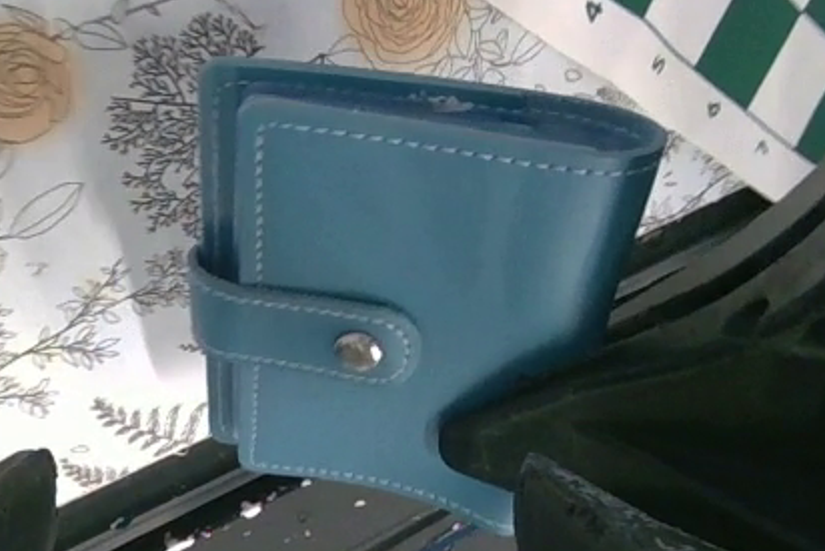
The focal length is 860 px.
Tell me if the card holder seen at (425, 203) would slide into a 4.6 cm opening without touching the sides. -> no
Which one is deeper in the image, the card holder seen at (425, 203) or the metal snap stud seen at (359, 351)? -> Comparing the metal snap stud seen at (359, 351) with the card holder seen at (425, 203), the object at greater depth is the metal snap stud.
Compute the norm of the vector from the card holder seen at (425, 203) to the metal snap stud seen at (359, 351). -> distance from the card holder seen at (425, 203) to the metal snap stud seen at (359, 351) is roughly 1.5 in
